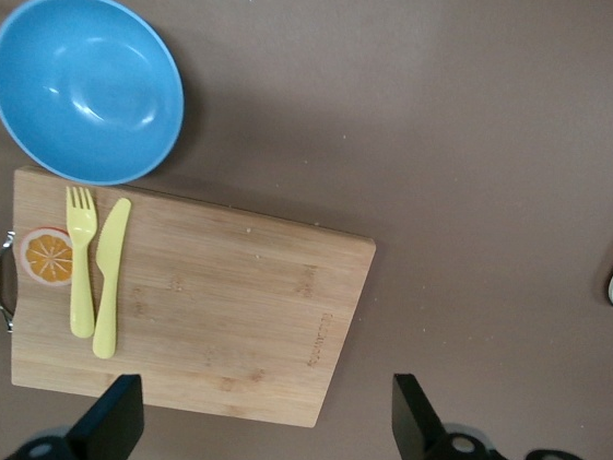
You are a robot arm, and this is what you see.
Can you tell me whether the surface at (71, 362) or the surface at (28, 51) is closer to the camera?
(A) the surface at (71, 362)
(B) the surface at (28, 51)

B

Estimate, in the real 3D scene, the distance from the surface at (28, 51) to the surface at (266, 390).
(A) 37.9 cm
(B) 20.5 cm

A

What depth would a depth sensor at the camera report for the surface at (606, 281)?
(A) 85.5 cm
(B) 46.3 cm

B

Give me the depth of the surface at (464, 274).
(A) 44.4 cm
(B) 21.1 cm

A

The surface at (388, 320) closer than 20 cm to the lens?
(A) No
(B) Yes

A

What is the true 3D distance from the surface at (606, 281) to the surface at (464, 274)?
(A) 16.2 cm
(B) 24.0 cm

A

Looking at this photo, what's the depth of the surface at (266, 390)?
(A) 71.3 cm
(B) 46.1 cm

B

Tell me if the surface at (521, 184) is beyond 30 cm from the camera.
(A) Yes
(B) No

A

